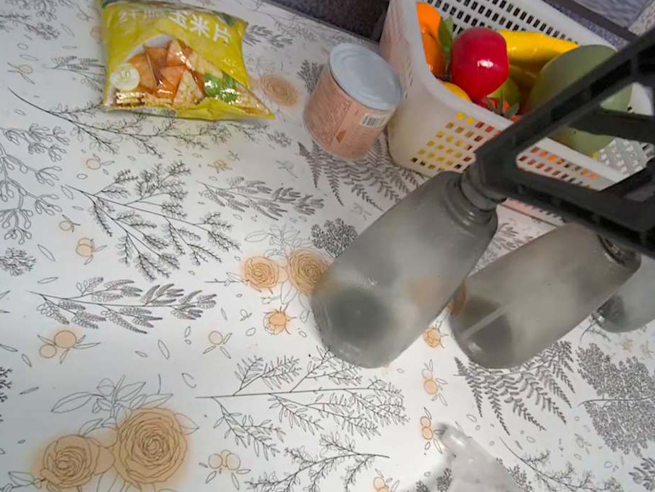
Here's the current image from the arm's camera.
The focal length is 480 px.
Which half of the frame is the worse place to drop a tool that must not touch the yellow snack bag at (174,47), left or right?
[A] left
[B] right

A

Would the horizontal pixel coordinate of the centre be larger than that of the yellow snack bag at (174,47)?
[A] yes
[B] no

A

